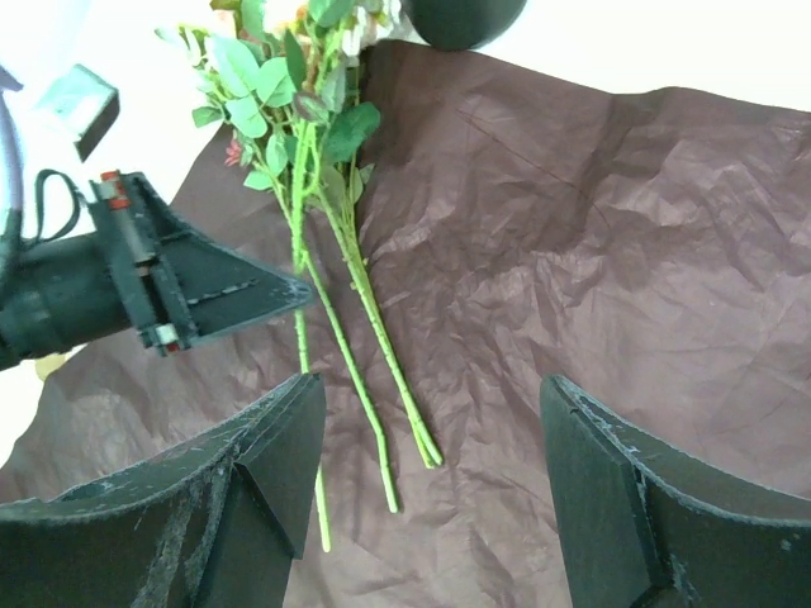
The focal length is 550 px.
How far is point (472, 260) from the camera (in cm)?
38.1
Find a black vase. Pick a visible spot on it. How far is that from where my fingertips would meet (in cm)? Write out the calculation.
Where the fingertips would meet: at (427, 383), depth: about 14.9 cm
Black vase: at (459, 24), depth: about 41.8 cm
Forward = object depth - fingertip depth = 41.8 - 14.9 = 26.9 cm
Right of the fingertips: about 1.7 cm
Down from the fingertips: about -23.8 cm
Total distance = sqrt(forward^2 + right^2 + down^2) = sqrt(26.9^2 + 1.7^2 + (-23.8)^2) = 36.0 cm
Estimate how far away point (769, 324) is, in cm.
28.7
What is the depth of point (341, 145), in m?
0.410
